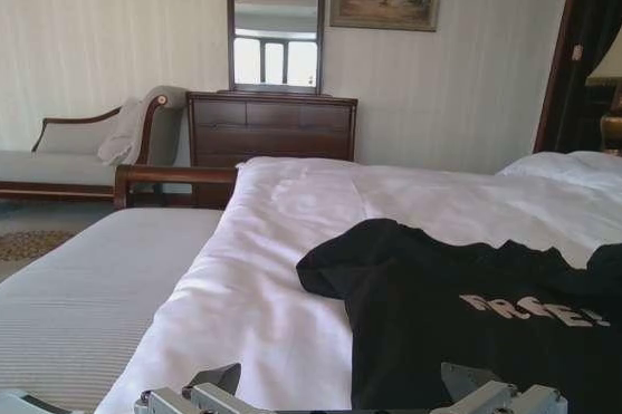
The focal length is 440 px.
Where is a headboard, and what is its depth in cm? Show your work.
Pixel: (235, 126)
Edges: (189, 129), (354, 129)
Apparent size = 354 − 189 = 165 px
Actual size ≈ 113.5 cm
Depth = focal length × actual size / apparent size = 440 × 113.5 / 165 = 302.7 cm
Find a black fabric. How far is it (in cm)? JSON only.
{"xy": [508, 310], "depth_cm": 49.4}
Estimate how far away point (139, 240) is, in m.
1.25
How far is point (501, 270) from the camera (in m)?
0.62
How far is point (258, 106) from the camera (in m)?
2.97
